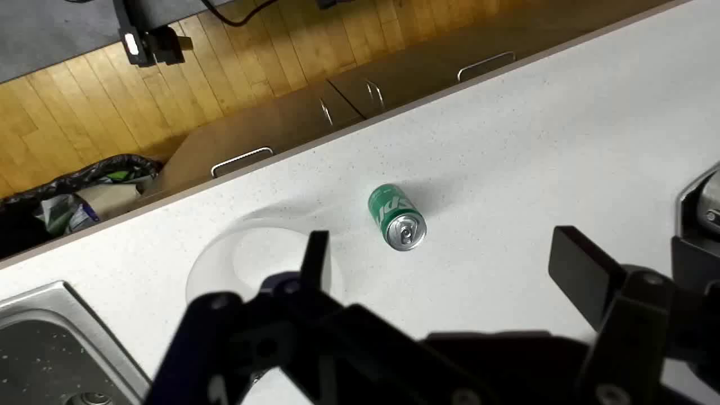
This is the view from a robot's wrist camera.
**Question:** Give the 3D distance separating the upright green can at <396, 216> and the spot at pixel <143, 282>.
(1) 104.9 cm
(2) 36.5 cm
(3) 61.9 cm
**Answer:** (2) 36.5 cm

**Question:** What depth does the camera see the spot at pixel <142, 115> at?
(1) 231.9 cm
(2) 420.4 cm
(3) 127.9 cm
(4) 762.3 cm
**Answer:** (3) 127.9 cm

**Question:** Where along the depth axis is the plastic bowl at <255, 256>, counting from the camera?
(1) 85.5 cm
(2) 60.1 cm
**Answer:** (2) 60.1 cm

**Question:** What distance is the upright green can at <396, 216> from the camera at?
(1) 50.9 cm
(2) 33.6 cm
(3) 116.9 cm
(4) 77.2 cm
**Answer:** (1) 50.9 cm

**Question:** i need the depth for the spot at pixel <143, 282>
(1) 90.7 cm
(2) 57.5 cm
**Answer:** (2) 57.5 cm

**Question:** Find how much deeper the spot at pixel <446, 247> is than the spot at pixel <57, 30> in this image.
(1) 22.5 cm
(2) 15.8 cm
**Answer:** (1) 22.5 cm

